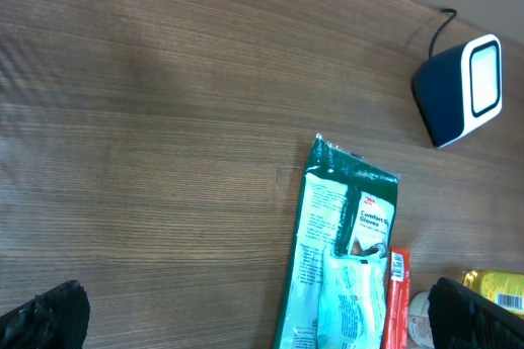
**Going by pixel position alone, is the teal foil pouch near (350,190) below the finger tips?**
No.

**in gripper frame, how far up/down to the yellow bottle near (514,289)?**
Move 21 cm down.

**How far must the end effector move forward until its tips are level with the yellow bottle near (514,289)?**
Close to 22 cm.

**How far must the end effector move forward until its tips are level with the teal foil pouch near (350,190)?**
Close to 26 cm.

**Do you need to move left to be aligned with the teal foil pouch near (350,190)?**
no

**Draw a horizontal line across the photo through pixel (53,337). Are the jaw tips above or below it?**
In the photo, the jaw tips are above pixel (53,337).

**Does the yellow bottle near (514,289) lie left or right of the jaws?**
Pretty sure it's right.

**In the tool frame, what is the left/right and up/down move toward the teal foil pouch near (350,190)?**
Go 10 cm right and 10 cm down.

